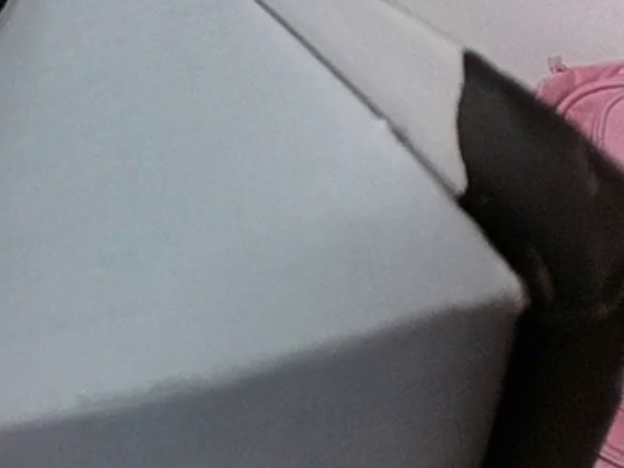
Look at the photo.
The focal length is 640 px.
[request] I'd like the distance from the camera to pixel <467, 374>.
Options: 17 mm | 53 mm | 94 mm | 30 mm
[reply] 53 mm
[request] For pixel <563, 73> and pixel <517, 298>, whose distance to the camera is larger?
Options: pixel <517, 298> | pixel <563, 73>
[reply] pixel <563, 73>
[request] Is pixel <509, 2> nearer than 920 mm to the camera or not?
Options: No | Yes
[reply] Yes
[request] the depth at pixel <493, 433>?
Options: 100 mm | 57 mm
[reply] 57 mm
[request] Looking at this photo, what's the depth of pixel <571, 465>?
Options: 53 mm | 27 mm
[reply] 53 mm
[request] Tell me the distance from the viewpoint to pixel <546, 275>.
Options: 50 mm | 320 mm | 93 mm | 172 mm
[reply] 50 mm
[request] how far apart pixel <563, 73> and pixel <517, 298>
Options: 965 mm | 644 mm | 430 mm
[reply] 430 mm
